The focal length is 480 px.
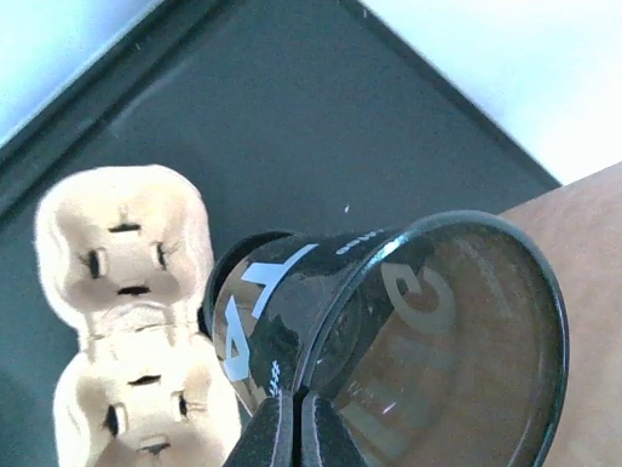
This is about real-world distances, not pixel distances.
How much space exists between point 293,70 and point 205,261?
0.222 meters

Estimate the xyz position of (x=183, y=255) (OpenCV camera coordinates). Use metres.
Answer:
(-0.087, 0.015, 0.323)

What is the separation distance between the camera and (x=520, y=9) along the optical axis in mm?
433

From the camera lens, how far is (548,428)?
0.441ft

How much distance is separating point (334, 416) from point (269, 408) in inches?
0.47

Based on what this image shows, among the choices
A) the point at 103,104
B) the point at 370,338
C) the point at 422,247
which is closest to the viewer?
the point at 422,247

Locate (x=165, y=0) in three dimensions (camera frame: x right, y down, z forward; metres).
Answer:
(-0.127, -0.203, 0.418)

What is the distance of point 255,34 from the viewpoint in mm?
443

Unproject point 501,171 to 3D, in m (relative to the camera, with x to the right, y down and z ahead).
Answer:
(0.203, -0.066, 0.517)

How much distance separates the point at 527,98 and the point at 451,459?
0.447 m

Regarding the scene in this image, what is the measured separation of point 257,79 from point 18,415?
32.5 centimetres

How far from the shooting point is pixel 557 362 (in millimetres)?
136

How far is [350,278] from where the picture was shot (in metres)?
0.100

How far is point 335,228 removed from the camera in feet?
1.386

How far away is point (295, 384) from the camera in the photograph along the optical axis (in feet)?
0.307

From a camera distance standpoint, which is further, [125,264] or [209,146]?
[209,146]

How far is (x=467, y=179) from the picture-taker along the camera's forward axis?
19.50 inches

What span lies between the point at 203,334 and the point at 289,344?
21.4cm

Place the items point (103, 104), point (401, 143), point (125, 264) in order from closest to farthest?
point (125, 264) < point (103, 104) < point (401, 143)

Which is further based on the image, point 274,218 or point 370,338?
point 274,218

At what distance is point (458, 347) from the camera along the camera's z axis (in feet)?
0.501

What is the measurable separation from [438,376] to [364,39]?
0.416m

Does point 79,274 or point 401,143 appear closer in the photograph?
point 79,274
